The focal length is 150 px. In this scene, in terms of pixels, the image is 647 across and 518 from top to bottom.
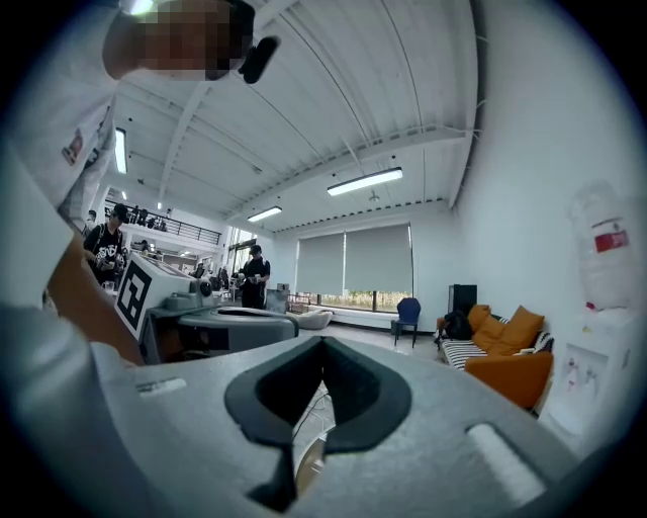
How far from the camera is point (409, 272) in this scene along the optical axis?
328.4cm

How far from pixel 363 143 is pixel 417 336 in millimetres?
3730

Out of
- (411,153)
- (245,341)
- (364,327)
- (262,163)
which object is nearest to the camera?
(245,341)

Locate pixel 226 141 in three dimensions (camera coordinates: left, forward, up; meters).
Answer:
(1.404, 1.632, 1.697)

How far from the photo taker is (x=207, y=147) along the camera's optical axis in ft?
5.424

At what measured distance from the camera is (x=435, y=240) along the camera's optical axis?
297.5cm

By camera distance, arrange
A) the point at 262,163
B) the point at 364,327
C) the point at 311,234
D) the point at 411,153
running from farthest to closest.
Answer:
the point at 311,234, the point at 364,327, the point at 262,163, the point at 411,153

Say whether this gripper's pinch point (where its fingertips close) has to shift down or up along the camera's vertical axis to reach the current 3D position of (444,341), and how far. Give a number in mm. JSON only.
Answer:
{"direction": "down", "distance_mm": 948}

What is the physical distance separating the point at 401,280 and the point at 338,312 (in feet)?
6.139

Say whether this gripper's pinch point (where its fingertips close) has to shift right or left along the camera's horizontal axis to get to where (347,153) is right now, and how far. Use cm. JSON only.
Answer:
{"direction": "right", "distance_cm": 35.2}

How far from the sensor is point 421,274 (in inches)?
120.43

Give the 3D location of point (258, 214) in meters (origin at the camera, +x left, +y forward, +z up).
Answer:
(1.578, 3.374, 1.050)

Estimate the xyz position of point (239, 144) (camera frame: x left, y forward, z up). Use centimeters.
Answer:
(125.0, 173.4, 168.1)

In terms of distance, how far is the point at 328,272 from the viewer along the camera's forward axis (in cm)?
439.8

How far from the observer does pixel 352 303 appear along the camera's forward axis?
4.022 metres

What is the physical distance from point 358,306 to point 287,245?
3023mm

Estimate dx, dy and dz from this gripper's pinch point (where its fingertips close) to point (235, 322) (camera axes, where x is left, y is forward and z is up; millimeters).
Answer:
(69, 6, -1)

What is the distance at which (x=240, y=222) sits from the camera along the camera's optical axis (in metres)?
4.212

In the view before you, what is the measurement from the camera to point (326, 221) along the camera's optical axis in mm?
4460

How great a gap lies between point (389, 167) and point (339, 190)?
38.00 inches

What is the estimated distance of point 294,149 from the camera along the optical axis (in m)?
1.957

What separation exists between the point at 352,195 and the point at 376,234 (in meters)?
1.263

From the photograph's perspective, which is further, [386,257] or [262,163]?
[386,257]

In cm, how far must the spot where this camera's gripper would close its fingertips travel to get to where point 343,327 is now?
402.0

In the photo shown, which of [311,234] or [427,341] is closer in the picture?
[427,341]

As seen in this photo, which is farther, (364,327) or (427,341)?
(364,327)

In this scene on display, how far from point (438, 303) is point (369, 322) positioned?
5.464 ft
